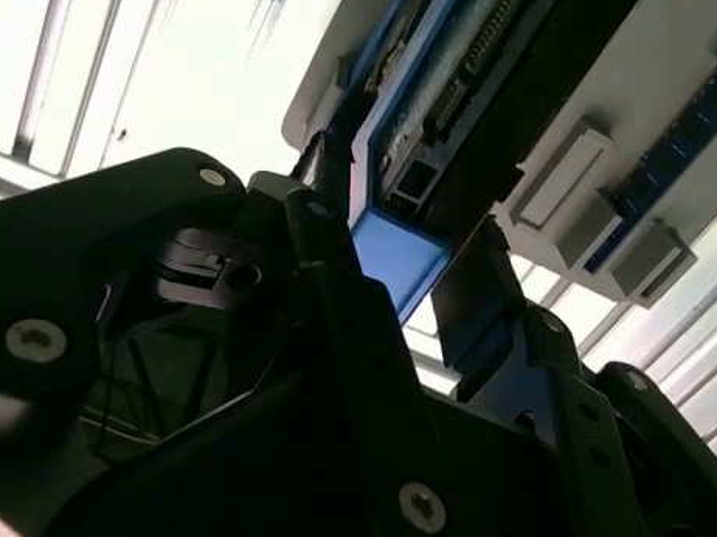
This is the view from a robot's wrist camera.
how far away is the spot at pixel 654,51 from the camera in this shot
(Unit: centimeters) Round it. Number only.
26
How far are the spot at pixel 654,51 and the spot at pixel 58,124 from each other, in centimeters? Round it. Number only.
27
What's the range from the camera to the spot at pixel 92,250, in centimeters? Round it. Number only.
8
